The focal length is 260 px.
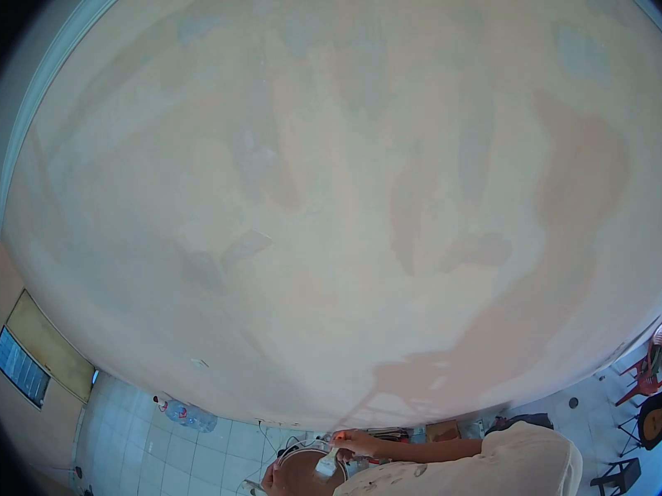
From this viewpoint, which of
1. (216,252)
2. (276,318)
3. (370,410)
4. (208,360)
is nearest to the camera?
(216,252)

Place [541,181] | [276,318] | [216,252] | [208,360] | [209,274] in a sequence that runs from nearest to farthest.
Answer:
[541,181] → [216,252] → [209,274] → [276,318] → [208,360]

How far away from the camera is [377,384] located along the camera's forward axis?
38.88 inches

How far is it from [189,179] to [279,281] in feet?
1.056

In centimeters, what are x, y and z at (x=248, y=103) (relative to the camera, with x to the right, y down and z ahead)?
(-14.0, -23.7, 35.6)

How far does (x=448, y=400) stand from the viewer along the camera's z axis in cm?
112.8

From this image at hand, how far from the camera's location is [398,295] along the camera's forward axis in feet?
2.024

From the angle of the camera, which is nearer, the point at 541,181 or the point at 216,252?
the point at 541,181

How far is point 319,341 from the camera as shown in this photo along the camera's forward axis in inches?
30.53

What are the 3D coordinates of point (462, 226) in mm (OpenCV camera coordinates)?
(267, -44, 469)

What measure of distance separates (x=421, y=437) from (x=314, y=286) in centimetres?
191.9

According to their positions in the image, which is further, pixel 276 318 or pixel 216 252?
pixel 276 318

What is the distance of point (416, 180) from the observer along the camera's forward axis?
420 millimetres

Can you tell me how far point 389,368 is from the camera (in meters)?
0.878

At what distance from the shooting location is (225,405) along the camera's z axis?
1520 mm

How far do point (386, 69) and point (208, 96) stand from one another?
299mm

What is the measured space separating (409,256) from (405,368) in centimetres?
57.8

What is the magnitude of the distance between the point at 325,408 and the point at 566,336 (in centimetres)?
135.4

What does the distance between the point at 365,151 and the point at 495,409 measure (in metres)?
2.434

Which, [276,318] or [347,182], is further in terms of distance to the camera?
[276,318]

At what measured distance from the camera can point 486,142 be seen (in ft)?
1.151

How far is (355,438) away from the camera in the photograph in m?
0.496

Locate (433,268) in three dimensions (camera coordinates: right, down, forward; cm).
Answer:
(23.5, 4.6, 55.2)
